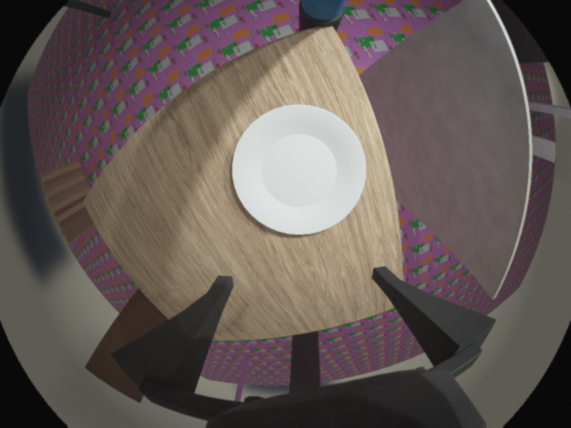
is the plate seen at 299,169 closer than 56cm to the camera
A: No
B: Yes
B
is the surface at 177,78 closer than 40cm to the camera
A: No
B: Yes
A
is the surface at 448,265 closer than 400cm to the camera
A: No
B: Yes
B
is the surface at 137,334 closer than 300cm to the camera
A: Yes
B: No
A
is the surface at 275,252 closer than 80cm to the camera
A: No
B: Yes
B
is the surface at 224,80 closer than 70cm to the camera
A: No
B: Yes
B
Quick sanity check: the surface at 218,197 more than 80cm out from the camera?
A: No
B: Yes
A
